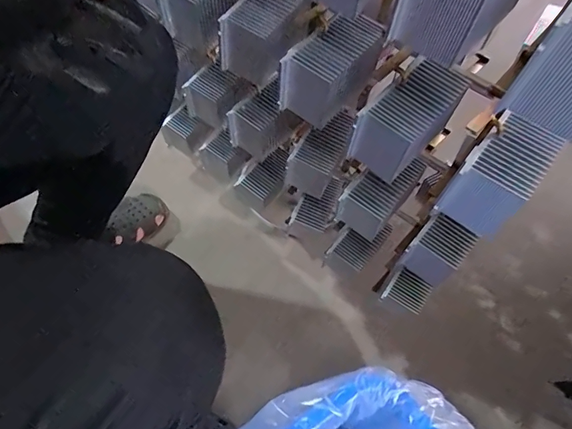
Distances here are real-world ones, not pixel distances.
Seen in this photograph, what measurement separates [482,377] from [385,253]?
26.2 cm

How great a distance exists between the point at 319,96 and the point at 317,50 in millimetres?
43

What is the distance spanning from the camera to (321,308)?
2.320 ft

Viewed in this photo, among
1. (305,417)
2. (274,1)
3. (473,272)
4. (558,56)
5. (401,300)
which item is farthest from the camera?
(473,272)

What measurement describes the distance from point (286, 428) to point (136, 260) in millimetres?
240

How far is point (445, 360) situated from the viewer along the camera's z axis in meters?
0.716

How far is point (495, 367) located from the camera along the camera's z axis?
694mm

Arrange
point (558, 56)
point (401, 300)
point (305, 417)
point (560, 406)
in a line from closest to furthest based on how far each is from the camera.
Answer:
1. point (558, 56)
2. point (305, 417)
3. point (401, 300)
4. point (560, 406)

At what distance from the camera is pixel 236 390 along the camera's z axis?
2.055 ft

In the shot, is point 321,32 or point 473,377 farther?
point 473,377

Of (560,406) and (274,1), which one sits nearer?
(274,1)

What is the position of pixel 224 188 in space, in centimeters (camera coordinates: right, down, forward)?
(-12.7, -5.2, 84.9)

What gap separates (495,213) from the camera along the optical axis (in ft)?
1.136

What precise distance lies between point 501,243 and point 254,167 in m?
0.495

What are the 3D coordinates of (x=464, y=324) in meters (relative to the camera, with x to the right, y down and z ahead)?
(0.308, 0.191, 0.736)

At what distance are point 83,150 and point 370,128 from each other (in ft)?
0.893

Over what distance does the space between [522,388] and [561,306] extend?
16.6 centimetres

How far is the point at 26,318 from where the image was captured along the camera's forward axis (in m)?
0.234

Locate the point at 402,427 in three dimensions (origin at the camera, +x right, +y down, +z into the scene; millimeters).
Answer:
(114, 209, 411)

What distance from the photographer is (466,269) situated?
772 mm

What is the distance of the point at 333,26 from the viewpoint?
0.401m

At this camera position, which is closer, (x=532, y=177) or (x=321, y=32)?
(x=532, y=177)

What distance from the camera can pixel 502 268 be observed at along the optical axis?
0.787m
